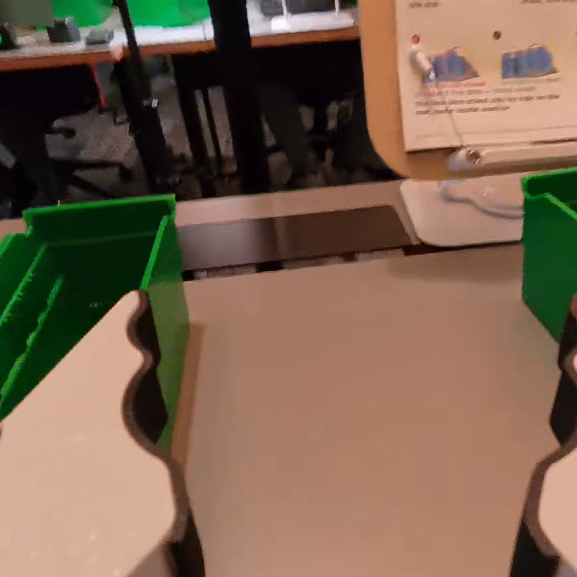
Q1. Depth reading at pixel x=511, y=228, in meters?
A1. around 0.525 metres

Q2. Estimate how far from the lens the light grey table at x=364, y=430 is. Report lengths in meters.
A2. around 0.333 metres

Q3. What is the distance between the camera and pixel x=227, y=350, in meters?
A3. around 0.420 metres

Q4. how far away is pixel x=286, y=204 from the camera in this shot
Report lengths in meters.
A4. around 0.634 metres

Q5. quick q: pixel x=76, y=363 under 0.07 metres from the cam?
A5. no

